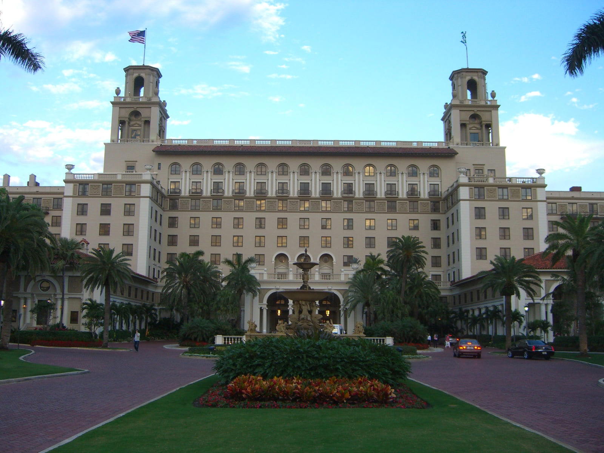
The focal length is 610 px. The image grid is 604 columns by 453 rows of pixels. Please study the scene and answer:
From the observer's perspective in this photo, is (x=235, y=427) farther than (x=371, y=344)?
No

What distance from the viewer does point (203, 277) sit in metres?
64.4

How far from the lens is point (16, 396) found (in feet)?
59.4

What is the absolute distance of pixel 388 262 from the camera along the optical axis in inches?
2564

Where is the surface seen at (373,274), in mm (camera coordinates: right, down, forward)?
(7440, 4993, 63625)

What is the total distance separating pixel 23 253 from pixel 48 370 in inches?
697

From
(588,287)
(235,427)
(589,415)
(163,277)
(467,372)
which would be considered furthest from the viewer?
(163,277)

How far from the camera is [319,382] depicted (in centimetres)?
1673

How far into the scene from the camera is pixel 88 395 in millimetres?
18547

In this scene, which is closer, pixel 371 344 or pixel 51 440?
pixel 51 440

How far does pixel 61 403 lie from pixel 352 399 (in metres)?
8.00

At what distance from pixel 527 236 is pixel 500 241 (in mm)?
3605

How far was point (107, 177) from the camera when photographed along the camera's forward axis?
78.9 meters

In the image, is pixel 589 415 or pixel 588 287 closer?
pixel 589 415

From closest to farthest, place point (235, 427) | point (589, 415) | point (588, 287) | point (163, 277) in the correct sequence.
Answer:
point (235, 427), point (589, 415), point (588, 287), point (163, 277)

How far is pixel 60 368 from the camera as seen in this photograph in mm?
27250

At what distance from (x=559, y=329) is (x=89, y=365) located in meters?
44.9

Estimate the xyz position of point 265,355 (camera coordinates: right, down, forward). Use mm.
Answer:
(-1113, 3888, 18406)

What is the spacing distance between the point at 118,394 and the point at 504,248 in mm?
66514

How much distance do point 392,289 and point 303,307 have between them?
3387cm

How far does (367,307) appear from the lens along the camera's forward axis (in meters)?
64.3

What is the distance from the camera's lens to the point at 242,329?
5803 centimetres

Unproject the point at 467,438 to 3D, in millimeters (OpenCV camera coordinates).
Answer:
(3176, 4069, 11703)
